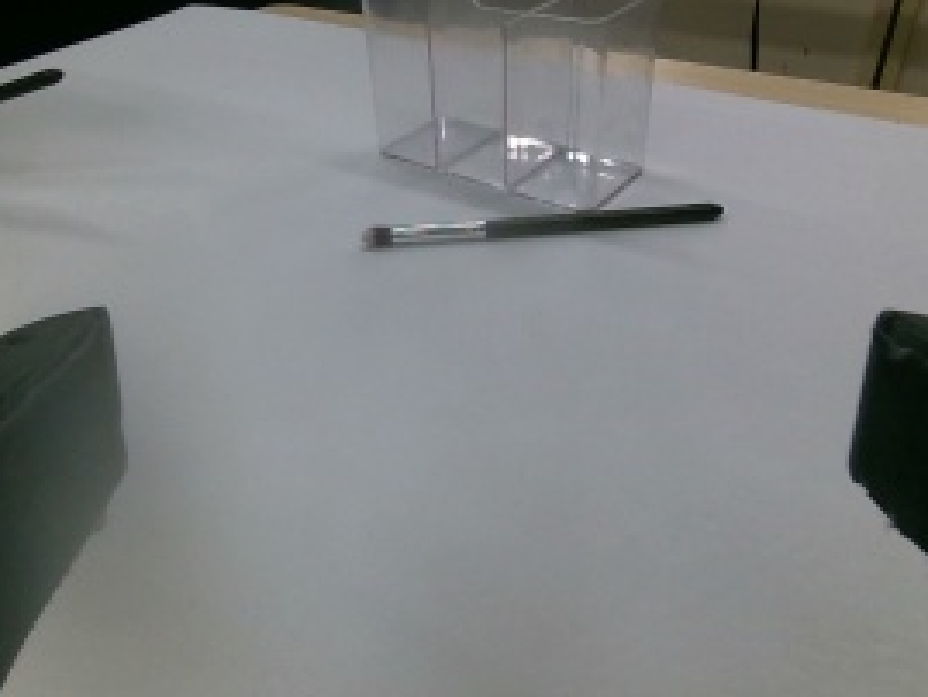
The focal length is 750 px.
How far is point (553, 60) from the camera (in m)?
0.30
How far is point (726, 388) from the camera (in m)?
0.24
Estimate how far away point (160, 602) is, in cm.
18.9
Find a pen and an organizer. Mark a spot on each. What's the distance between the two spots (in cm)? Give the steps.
Pen: pixel (698, 212), depth ≈ 31.9 cm
Organizer: pixel (512, 22), depth ≈ 30.4 cm
Gap across the image ≈ 11.1 cm
Depth gap = 31.9 - 30.4 = 1.5 cm
Total distance = sqrt(gap across the image^2 + depth gap^2) = sqrt(11.1^2 + 1.5^2) = 11.2 cm
